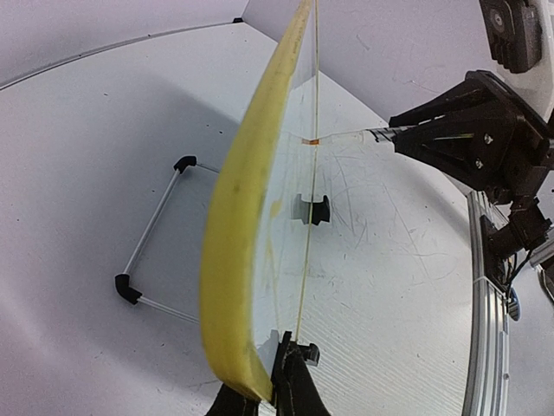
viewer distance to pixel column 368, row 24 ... 56.1 centimetres
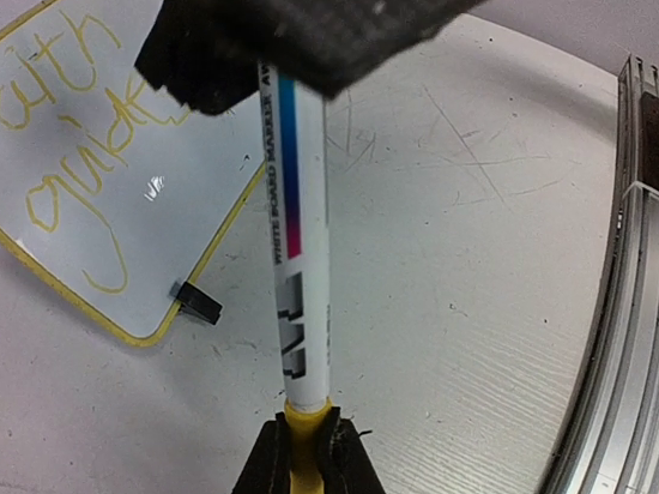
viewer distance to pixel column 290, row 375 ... 8.1 centimetres
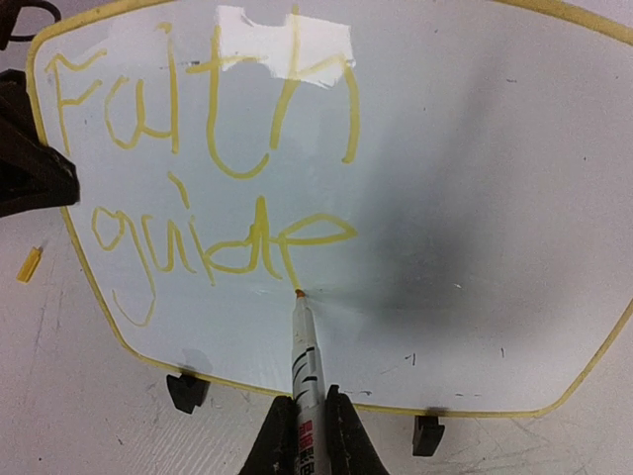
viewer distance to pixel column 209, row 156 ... 12.5 centimetres
